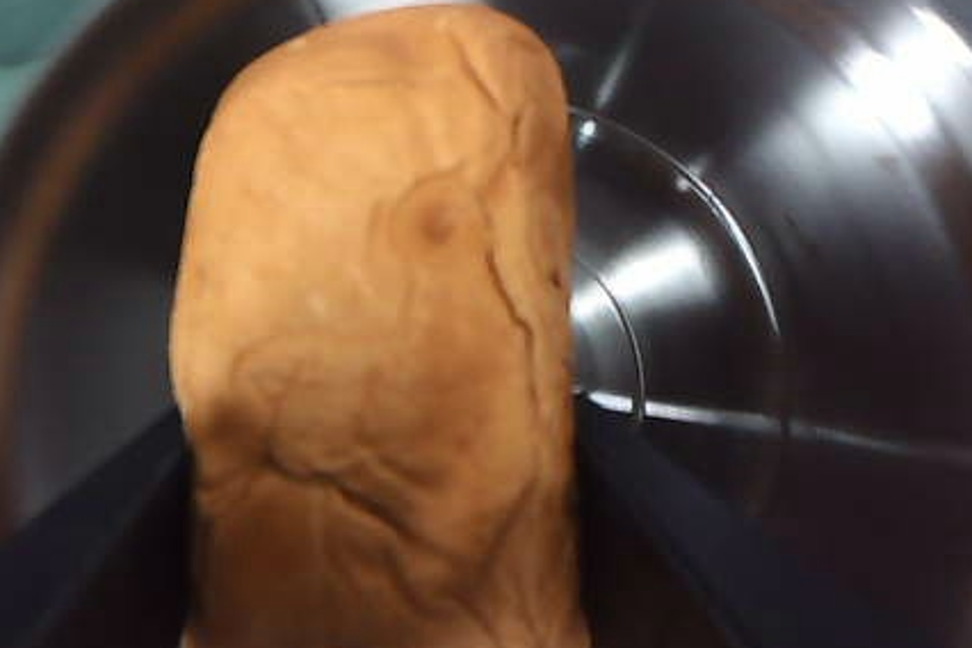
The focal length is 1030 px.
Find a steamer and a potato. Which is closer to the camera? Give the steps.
Steamer: pixel (820, 329), depth ≈ 15.9 cm
Potato: pixel (386, 370), depth ≈ 9.8 cm
Comparison: 9.8 < 15.9
Closer to the camera: potato
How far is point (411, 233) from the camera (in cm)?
10.4
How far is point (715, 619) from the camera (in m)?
0.075
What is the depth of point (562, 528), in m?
0.098
